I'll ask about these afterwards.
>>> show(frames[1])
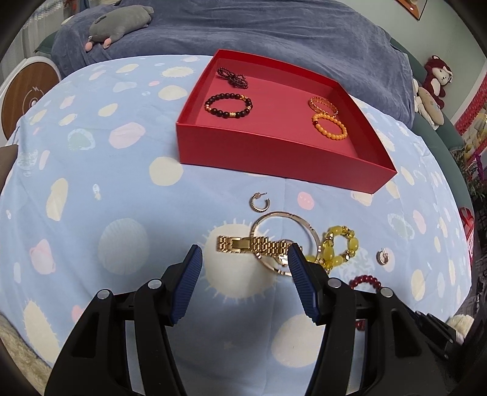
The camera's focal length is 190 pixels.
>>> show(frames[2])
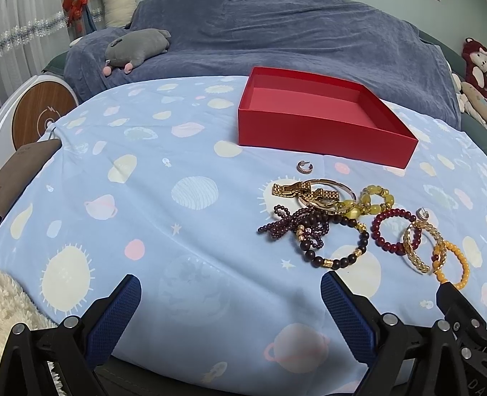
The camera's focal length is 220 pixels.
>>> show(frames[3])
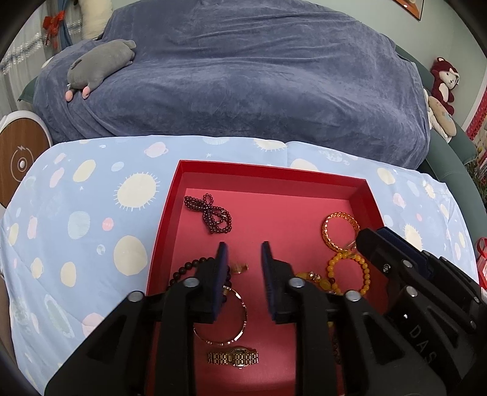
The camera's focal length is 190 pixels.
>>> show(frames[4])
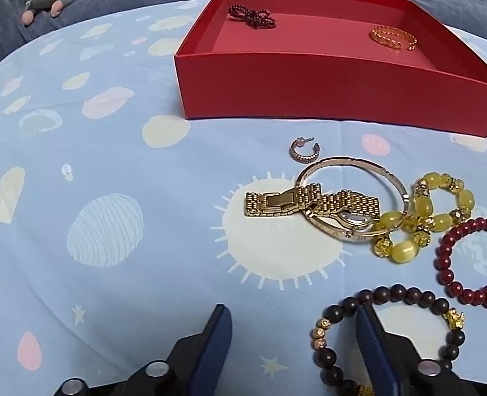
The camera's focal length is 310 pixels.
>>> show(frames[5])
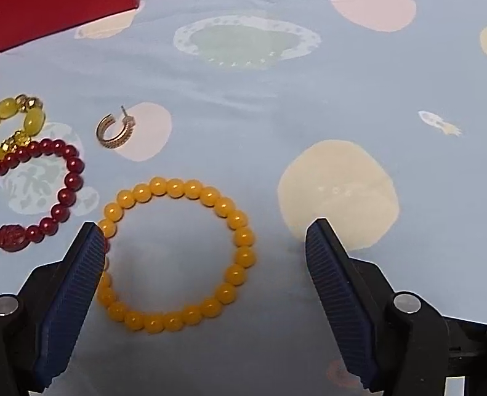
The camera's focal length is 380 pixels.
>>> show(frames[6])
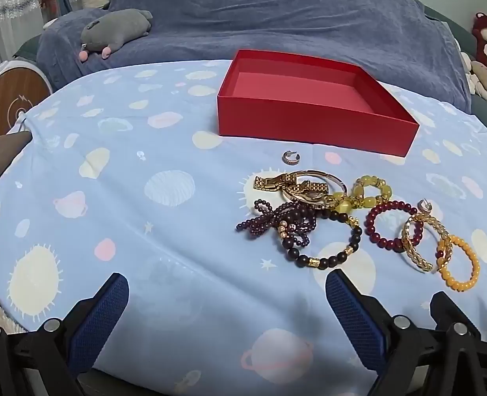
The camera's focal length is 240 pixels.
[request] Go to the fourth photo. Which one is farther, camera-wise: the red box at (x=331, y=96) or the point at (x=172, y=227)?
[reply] red box at (x=331, y=96)
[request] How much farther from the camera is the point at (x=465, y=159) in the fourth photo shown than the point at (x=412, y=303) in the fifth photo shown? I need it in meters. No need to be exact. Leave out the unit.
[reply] 0.09
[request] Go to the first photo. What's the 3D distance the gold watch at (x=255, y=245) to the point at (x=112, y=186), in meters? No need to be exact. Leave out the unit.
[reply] 0.14
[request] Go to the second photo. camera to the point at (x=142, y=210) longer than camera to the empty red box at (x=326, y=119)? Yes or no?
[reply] no
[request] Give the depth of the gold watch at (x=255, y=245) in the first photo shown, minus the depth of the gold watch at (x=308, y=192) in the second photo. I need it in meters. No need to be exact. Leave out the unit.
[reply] -0.07
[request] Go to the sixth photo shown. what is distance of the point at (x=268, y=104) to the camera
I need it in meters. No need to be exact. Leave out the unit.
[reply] 0.24
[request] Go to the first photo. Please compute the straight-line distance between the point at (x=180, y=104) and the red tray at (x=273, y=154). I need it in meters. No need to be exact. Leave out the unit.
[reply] 0.16
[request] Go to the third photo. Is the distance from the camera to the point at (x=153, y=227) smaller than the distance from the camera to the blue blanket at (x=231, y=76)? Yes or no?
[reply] yes
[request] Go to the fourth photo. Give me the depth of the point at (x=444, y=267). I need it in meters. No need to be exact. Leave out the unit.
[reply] 0.13
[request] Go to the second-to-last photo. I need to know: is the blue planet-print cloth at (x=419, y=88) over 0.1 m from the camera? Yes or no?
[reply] yes
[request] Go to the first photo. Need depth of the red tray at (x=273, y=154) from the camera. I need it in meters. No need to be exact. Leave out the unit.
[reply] 0.16
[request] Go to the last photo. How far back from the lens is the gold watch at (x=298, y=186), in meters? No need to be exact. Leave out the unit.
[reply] 0.21
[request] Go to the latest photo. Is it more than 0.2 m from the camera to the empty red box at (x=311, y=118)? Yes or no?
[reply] yes
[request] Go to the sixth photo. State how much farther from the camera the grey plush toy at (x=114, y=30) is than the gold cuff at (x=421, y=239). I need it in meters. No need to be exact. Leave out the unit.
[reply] 0.65
